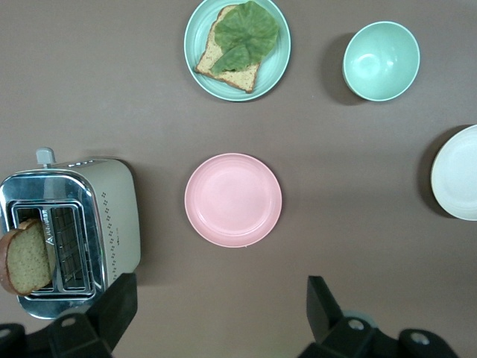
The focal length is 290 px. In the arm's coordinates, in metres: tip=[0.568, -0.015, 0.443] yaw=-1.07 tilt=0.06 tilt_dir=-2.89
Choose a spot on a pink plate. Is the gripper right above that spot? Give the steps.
Pink plate: pixel (232, 192)
Spot straight below the gripper: (239, 181)
Offset right in the image ≈ -0.013 m
Offset up in the image ≈ -0.022 m
Image right, in the arm's axes = (cos(yaw), sin(yaw)) = (cos(-1.07), sin(-1.07)) = (0.480, -0.877)
Image up, in the arm's axes = (-sin(yaw), cos(yaw)) = (0.877, 0.480)
Move = offset right × image right + offset up × image up = -0.013 × (0.480, -0.877) + (-0.022) × (0.877, 0.480) = (-0.026, 0.001) m
Target = tip + move = (0.568, -0.015) + (-0.026, 0.001) = (0.542, -0.014) m
Distance to move = √((-0.026)² + 0.001²) = 0.026 m
Lined up (within 0.02 m)? 0.026 ≥ 0.02, so no
